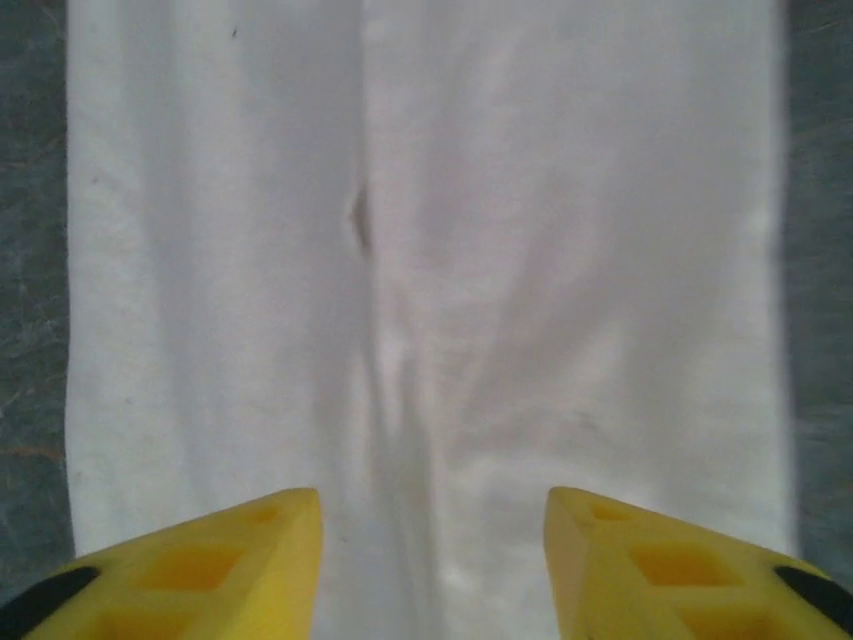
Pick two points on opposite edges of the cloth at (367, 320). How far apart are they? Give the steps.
Real span: about 23.5 cm
Edge pixels: (71, 320), (777, 320)
Apparent span = 777 - 71 = 706 px
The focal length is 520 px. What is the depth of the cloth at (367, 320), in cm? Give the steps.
Depth = focal length * real span / apparent span = 520 * 23.5 / 706 = 17.3 cm
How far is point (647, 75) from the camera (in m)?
0.160
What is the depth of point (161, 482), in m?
0.181
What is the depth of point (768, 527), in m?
0.153
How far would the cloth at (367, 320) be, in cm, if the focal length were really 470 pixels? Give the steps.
Depth = focal length * real span / apparent span = 470 * 23.5 / 706 = 15.6 cm
